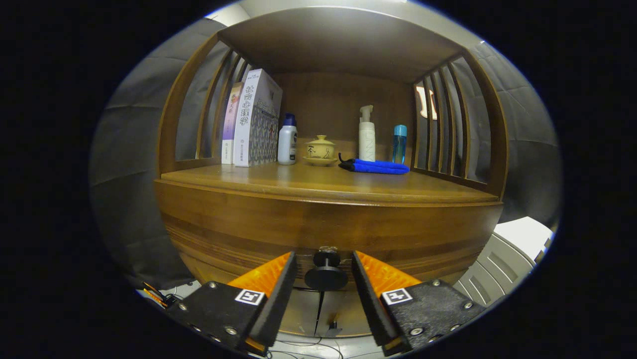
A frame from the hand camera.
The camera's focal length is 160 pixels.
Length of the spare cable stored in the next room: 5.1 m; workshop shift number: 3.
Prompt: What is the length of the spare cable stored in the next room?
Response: 5.1 m

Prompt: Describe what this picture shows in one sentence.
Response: A fisheye view shows a two-jawed gripper in front of a wooden cabinet whose open shelf holds books, bottles, a small lidded pot and a bright blue item.

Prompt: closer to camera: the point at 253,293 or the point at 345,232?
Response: the point at 253,293

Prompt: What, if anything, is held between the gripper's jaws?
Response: Nothing

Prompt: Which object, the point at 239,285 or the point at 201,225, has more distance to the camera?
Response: The point at 201,225 is more distant.

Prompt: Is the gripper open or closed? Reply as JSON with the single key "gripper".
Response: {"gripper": "open"}

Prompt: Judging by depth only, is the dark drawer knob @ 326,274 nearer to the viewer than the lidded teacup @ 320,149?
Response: Yes.

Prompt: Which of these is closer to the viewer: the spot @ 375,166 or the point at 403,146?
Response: The spot @ 375,166, it seems.

